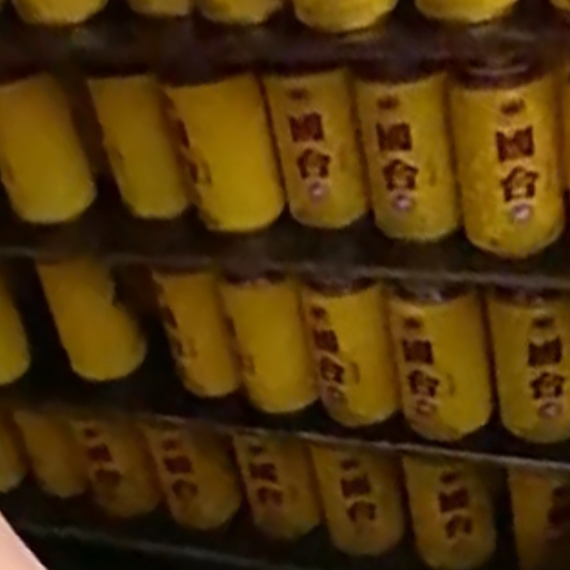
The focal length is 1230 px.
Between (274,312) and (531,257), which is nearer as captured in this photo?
(531,257)

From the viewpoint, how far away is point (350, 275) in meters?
1.144

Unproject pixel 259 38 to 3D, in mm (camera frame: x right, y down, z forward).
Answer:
(-22, -222, 1142)

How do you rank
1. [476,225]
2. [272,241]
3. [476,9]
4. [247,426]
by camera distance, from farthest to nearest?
[247,426] → [272,241] → [476,225] → [476,9]

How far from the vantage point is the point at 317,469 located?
133.2cm

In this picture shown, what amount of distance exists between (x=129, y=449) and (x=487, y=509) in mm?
446

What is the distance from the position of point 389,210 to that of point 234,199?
160 mm

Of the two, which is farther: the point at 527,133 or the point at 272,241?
the point at 272,241

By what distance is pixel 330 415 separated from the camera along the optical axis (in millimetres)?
1255

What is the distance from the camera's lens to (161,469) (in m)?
1.441

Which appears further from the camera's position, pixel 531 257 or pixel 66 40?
pixel 66 40

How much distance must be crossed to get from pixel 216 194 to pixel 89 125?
0.606 feet

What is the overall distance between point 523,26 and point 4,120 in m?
0.603

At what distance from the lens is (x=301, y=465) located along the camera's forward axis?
134.1cm

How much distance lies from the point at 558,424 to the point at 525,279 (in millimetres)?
169

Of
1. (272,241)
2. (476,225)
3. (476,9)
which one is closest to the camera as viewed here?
(476,9)

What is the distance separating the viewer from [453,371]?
112.1 centimetres

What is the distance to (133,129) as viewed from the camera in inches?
49.25

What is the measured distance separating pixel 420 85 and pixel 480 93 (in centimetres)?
6.2

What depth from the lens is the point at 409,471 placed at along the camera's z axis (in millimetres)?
1244

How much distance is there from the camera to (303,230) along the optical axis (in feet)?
3.803

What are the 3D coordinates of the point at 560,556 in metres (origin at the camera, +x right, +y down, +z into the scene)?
(0.284, 0.280, 1.236)

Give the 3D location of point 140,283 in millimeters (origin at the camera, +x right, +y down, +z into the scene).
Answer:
(-154, -1, 1343)
